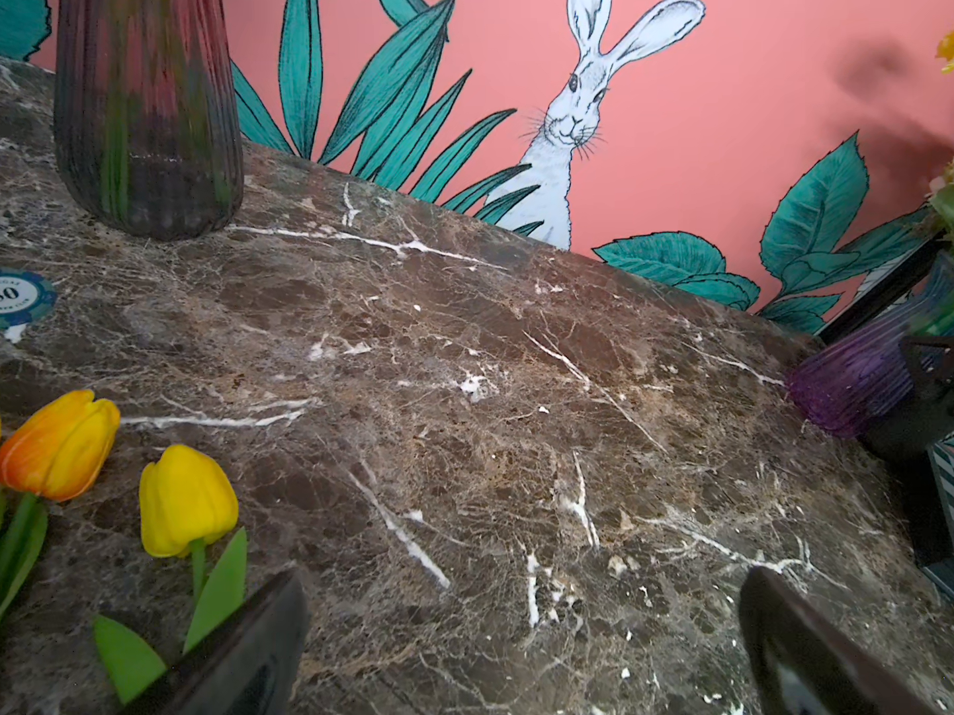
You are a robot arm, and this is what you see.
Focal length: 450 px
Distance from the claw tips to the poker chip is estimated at 32.7 centimeters.
